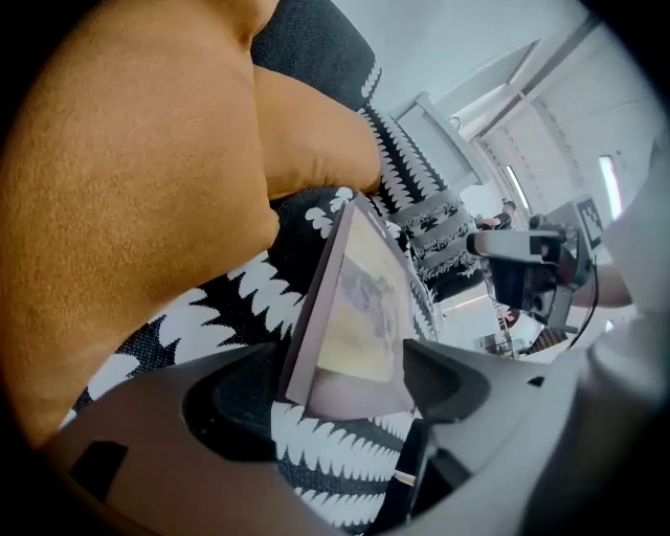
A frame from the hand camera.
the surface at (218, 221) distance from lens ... 7.8 cm
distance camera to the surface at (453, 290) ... 38.3 cm
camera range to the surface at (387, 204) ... 38.3 cm
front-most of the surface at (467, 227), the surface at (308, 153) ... the surface at (308, 153)
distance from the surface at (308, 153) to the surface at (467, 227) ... 38.7 cm
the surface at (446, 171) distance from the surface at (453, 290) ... 58.5 cm
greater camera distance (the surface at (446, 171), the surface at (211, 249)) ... the surface at (446, 171)
